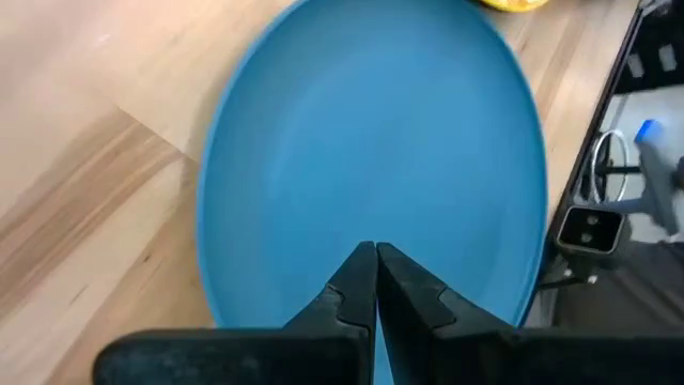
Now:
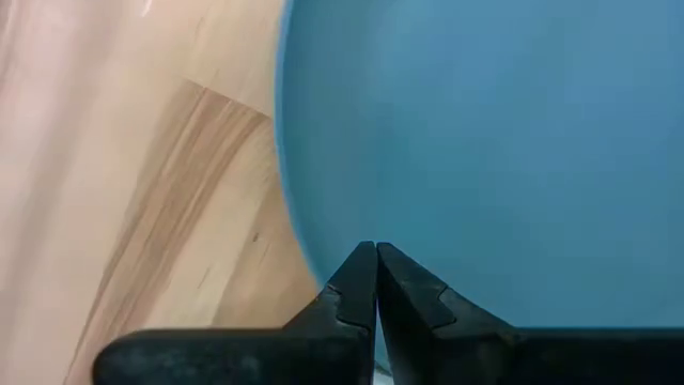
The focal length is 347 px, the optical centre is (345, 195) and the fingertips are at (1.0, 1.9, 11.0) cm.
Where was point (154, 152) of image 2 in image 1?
[63, 161]
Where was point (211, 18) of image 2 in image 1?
[156, 68]
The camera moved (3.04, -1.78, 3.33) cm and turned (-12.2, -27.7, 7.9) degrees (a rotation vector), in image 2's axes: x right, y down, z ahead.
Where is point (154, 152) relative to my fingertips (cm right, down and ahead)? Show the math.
Match in image 1: (63, 161)
Lens distortion: small
With the camera's turn undone = (63, 161) rotated by (12.2, 27.7, -7.9) degrees = (265, 121)
Parallax in x = 265 - 154 = 111 px
Pixels from centre = 265 - 345 = -80 px
Depth = (focal length · move right - pixels from centre · move ahead) / parallax = (347 · 3.04 - (-80) · 3.33) / 111 = (1054.88 - (-266.4)) / 111 = 1321.28 / 111 = 11.9 cm
Right of the camera = (x - centre x) · depth / focal length = (154 - 345) · 11.9 / 347 = -6.6 cm
Down from the camera = (y - centre y) · depth / focal length = (152 - 195) · 11.9 / 347 = -1.5 cm
Offset = (right, down, depth) - fingertips = (-6.6, -1.5, 11.9) - (1.0, 1.9, 11.0) = (-7.6, -3.4, 0.9) cm
Between the fingers? no
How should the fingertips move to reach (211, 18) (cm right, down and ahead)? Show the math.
Match in image 1: (156, 68)
Lens distortion: small
With the camera's turn undone = (156, 68) rotated by (12.2, 27.7, -7.9) degrees = (313, 16)
Parallax in x = 313 - 211 = 102 px
Pixels from centre = 313 - 345 = -32 px
Depth = (focal length · move right - pixels from centre · move ahead) / parallax = (347 · 3.04 - (-32) · 3.33) / 102 = (1054.88 - (-106.56)) / 102 = 1161.44 / 102 = 11.4 cm
Right of the camera = (x - centre x) · depth / focal length = (211 - 345) · 11.4 / 347 = -4.4 cm
Down from the camera = (y - centre y) · depth / focal length = (18 - 195) · 11.4 / 347 = -5.8 cm
Offset = (right, down, depth) - fingertips = (-4.4, -5.8, 11.4) - (1.0, 1.9, 11.0) = (-5.4, -7.7, 0.4) cm
Between the fingers? no
